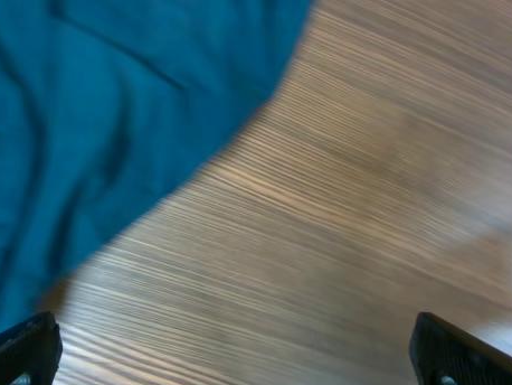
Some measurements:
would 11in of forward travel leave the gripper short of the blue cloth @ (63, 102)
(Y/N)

N

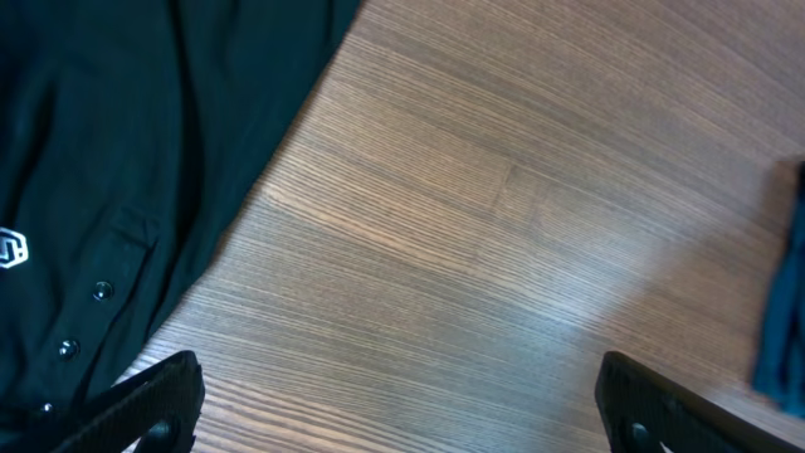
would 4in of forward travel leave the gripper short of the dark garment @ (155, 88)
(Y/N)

Y

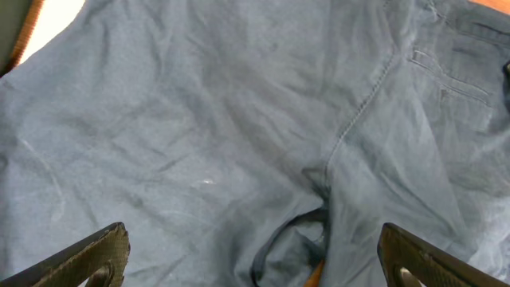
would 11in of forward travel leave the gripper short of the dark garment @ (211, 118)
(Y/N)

N

